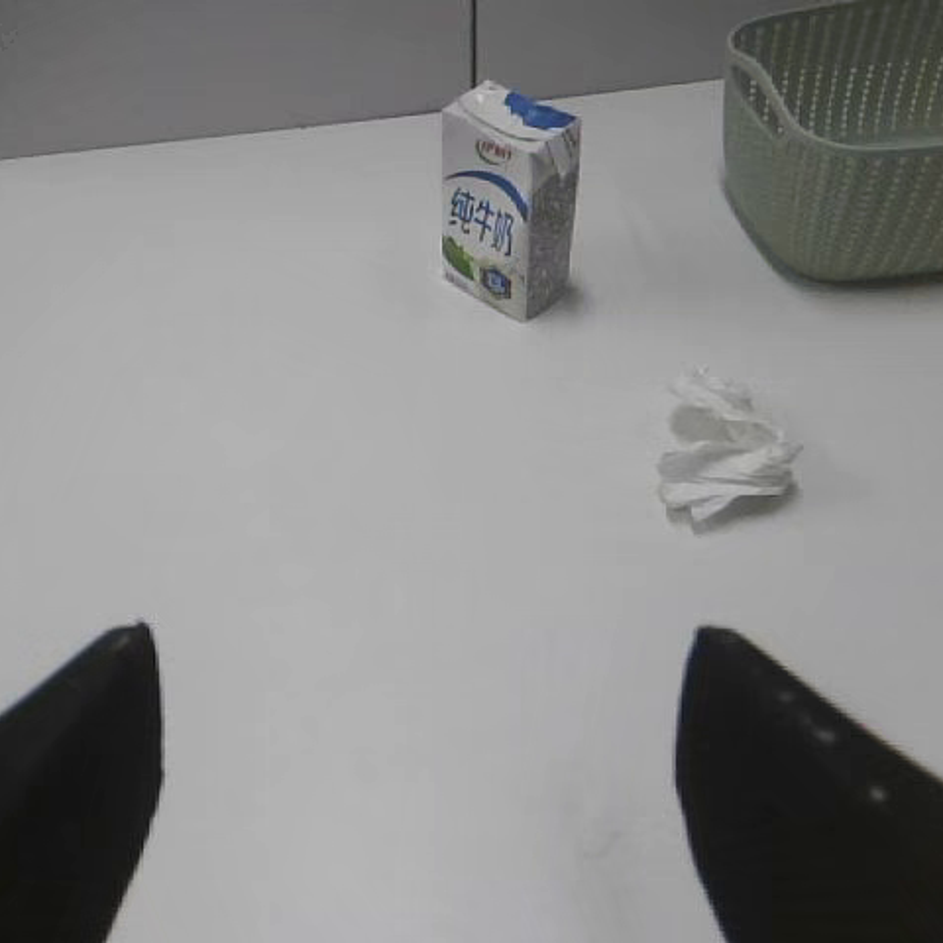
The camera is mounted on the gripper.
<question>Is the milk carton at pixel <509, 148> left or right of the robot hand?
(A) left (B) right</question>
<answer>(B)</answer>
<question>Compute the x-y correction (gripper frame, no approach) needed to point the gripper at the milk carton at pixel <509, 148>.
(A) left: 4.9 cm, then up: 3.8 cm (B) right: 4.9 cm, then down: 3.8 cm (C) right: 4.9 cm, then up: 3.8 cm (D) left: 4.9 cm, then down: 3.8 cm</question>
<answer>(C)</answer>
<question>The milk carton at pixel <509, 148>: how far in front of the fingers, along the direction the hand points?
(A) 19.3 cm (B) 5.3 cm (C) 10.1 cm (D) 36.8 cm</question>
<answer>(D)</answer>
